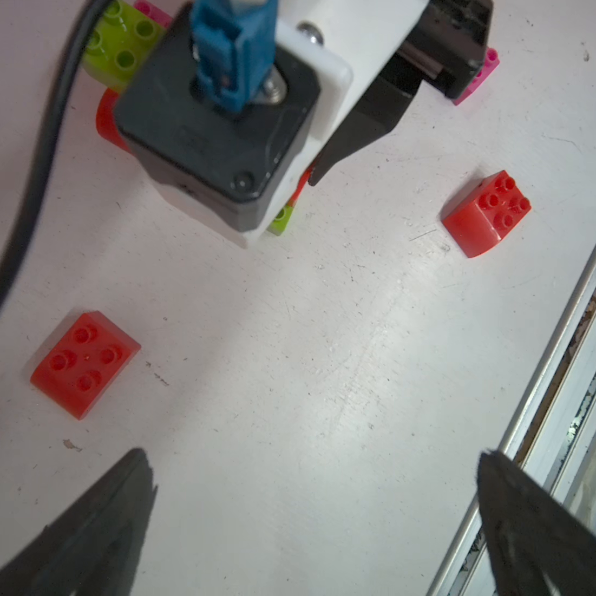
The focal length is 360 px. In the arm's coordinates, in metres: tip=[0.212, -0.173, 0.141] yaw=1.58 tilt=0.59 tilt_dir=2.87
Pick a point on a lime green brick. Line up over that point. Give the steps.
Lime green brick: pixel (126, 35)
Spot straight below the gripper: (269, 376)
Error right in the image ≈ -0.071 m
Error up in the image ≈ 0.153 m
Image right, in the arm's axes = (cos(yaw), sin(yaw)) = (cos(1.58), sin(1.58)) = (-0.009, 1.000)
Image up, in the arm's axes = (-sin(yaw), cos(yaw)) = (-1.000, -0.009)
Move = error right * image right + error up * image up = -0.071 * (-0.009, 1.000) + 0.153 * (-1.000, -0.009) = (-0.152, -0.072) m
Target = tip + move = (0.212, -0.173) + (-0.152, -0.072) = (0.060, -0.245) m
Length of the move = sqrt((-0.152)^2 + (-0.072)^2) = 0.168 m
Lined up already (within 0.02 m)? 0.168 >= 0.02, so no
